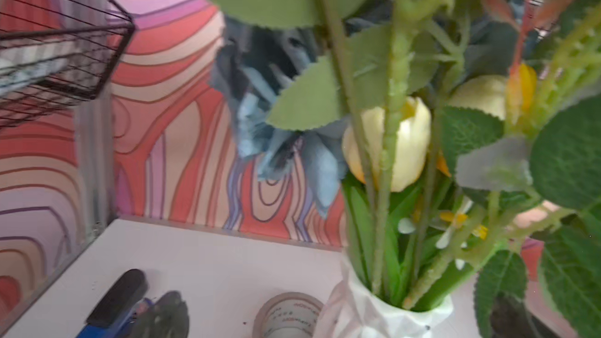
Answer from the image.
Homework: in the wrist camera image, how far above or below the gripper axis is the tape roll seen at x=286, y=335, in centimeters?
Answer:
down 29.6 cm
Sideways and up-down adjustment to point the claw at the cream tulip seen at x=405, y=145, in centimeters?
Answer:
right 2.7 cm, up 3.4 cm
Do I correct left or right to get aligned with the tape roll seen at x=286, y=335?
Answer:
left
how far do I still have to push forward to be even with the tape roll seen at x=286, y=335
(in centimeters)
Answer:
roughly 17.5 cm
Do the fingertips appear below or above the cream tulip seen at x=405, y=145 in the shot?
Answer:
below
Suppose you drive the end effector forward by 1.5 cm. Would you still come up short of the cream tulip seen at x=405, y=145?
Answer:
yes
